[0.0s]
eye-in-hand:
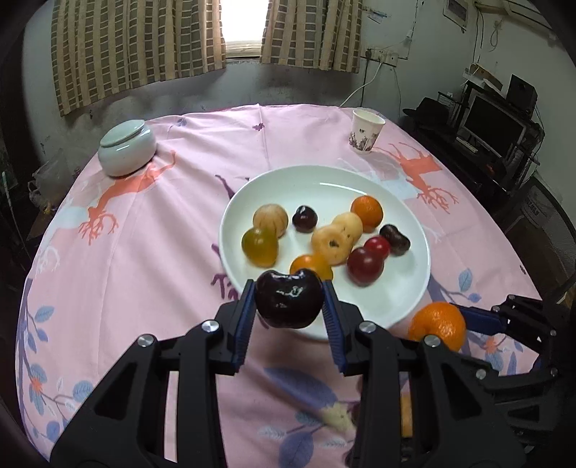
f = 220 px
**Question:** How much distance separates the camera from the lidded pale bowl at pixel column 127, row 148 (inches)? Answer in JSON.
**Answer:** {"value_in": 12.6}

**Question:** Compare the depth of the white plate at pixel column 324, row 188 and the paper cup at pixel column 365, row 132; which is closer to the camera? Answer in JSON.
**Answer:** {"value": "white plate"}

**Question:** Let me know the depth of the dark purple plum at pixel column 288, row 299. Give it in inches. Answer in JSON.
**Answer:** {"value_in": 4.0}

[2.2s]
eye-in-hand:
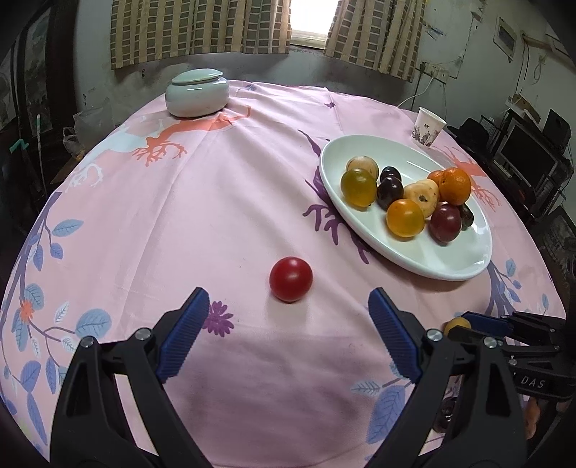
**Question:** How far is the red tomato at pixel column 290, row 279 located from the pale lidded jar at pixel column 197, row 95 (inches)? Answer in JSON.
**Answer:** {"value_in": 15.1}

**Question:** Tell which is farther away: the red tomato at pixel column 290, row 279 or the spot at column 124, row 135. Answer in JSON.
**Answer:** {"value": "spot at column 124, row 135"}

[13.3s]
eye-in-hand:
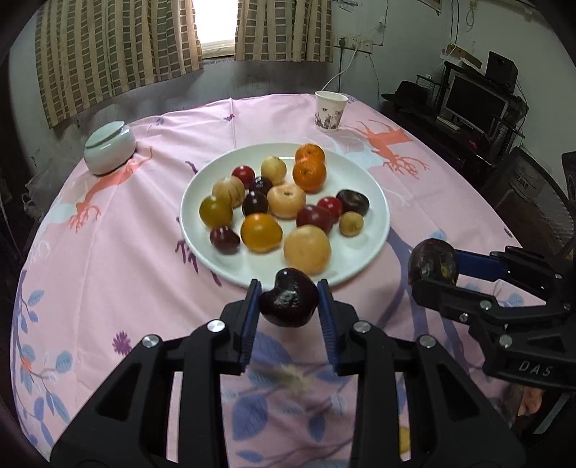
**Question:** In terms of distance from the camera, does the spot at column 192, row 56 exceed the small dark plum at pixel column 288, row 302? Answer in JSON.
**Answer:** {"value": true}

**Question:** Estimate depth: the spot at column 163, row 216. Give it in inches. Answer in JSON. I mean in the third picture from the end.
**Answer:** {"value_in": 11.1}

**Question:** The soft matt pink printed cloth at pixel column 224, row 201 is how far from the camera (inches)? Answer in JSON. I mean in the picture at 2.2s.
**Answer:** {"value_in": 8.7}

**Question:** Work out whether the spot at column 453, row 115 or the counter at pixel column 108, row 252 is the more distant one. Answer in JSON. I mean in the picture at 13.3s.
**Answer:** {"value": "spot at column 453, row 115"}

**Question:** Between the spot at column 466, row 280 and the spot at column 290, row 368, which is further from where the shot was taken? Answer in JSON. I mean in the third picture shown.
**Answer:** {"value": "spot at column 466, row 280"}

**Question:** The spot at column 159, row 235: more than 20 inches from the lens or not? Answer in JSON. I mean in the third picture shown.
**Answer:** {"value": false}

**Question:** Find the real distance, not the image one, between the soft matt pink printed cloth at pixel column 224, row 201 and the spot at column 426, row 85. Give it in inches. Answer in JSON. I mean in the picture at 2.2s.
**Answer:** {"value_in": 52.6}

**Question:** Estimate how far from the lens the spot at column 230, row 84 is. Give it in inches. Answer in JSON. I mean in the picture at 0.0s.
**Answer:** {"value_in": 34.4}

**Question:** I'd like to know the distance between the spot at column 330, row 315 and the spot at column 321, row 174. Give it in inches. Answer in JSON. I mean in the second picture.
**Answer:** {"value_in": 5.4}

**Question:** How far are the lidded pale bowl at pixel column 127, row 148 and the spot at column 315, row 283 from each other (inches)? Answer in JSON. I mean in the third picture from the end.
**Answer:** {"value_in": 16.8}

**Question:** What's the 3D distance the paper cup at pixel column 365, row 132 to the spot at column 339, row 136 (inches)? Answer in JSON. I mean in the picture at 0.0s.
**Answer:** {"value_in": 3.7}

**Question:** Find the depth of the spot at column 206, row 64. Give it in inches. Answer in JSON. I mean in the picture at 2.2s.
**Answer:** {"value_in": 32.0}

